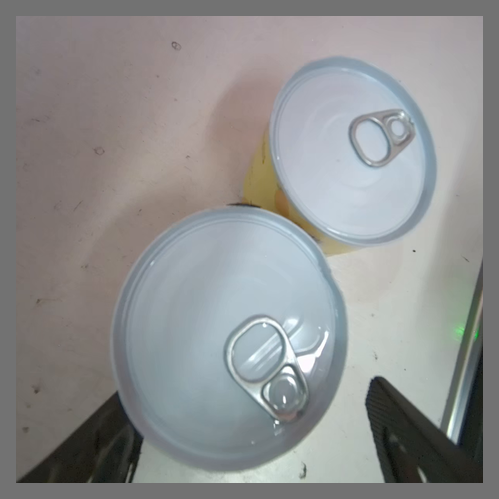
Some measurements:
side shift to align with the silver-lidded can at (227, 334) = 0.8 cm to the left.
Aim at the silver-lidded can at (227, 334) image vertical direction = Up.
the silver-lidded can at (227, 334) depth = 8.2 cm.
